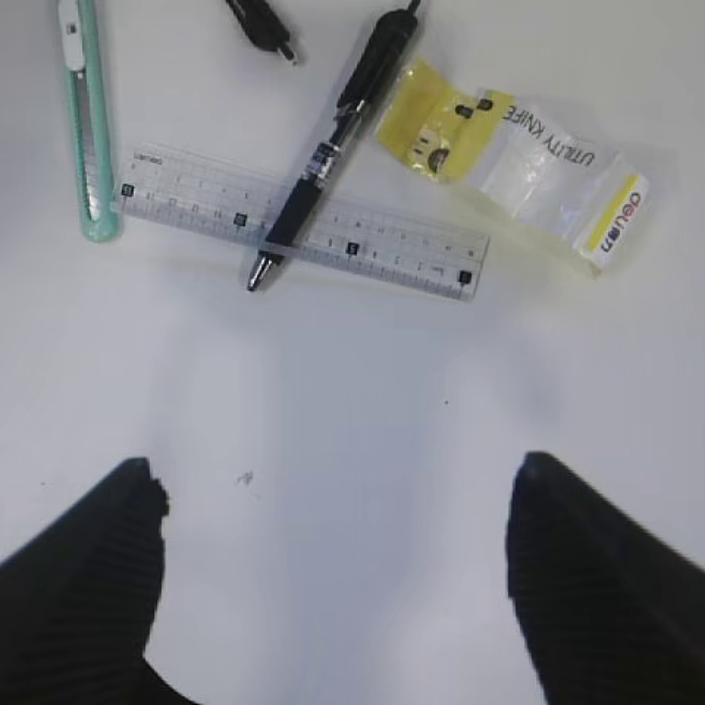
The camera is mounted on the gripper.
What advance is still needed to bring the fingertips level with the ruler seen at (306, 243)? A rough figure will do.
8 inches
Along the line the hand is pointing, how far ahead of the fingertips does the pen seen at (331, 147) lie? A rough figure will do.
9 inches
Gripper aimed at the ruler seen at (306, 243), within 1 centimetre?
no
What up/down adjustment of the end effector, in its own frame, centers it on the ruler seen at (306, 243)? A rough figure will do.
1 inch down
